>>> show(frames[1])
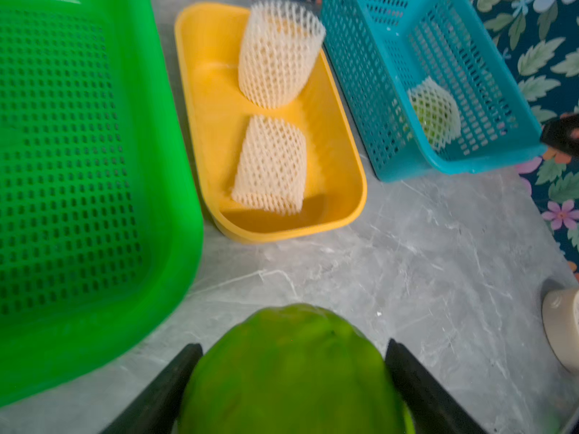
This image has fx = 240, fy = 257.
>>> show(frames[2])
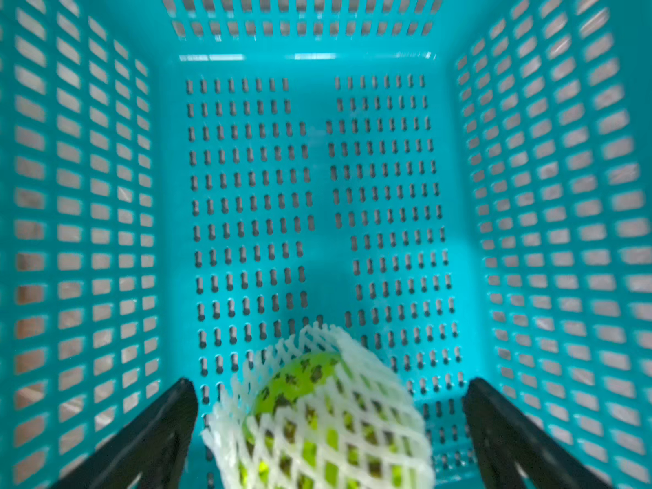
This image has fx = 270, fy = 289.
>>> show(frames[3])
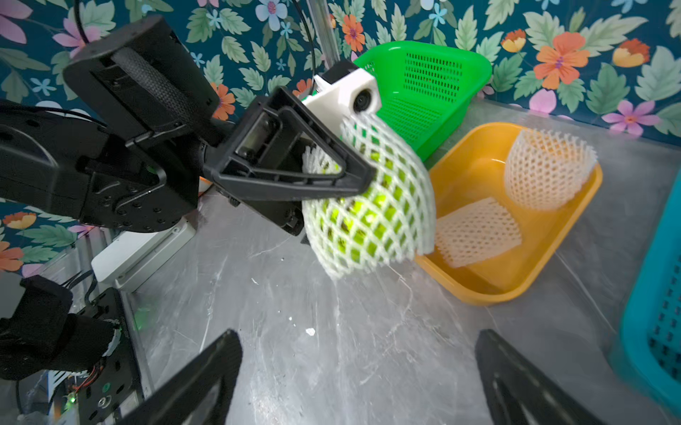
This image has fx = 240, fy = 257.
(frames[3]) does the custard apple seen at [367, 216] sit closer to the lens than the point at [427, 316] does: yes
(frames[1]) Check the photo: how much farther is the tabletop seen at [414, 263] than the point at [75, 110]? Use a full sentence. The difference in camera distance, the tabletop seen at [414, 263] minus the point at [75, 110], is 84 millimetres.
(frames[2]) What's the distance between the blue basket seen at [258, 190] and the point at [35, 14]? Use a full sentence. The direct distance between the blue basket seen at [258, 190] and the point at [35, 14] works out to 113 millimetres.
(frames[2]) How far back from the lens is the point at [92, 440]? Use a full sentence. The point at [92, 440] has a depth from the camera of 113 millimetres.
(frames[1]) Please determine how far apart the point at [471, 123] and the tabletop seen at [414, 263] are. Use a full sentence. Measured point to point, the point at [471, 123] and the tabletop seen at [414, 263] are 261 millimetres apart.
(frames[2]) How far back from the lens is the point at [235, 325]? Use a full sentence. The point at [235, 325] sits 170 millimetres from the camera.
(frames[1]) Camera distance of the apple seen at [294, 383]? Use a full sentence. The depth of the apple seen at [294, 383] is 62 millimetres.
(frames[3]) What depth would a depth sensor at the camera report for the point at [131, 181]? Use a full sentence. The point at [131, 181] appears at a camera distance of 179 millimetres.
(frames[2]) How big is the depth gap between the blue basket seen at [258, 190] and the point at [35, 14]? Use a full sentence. Relative to the camera, the blue basket seen at [258, 190] is deeper than the point at [35, 14] by 76 millimetres.
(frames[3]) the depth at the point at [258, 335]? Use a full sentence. Measured from the camera, the point at [258, 335] is 333 millimetres away.
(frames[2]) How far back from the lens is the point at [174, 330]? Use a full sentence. The depth at the point at [174, 330] is 162 millimetres.
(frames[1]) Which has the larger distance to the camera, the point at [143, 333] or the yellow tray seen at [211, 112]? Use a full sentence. When the point at [143, 333] and the yellow tray seen at [211, 112] are compared by camera distance, the farther is the yellow tray seen at [211, 112].
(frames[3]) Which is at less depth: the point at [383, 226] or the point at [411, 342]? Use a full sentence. Checking the point at [383, 226] against the point at [411, 342], the one with less depth is the point at [383, 226].
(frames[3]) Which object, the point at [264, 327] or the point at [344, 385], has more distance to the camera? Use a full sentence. Seen from the camera, of the point at [264, 327] and the point at [344, 385] the further one is the point at [264, 327].
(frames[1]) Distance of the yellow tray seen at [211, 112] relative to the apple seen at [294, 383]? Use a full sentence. The real-world distance between the apple seen at [294, 383] and the yellow tray seen at [211, 112] is approximately 290 millimetres.
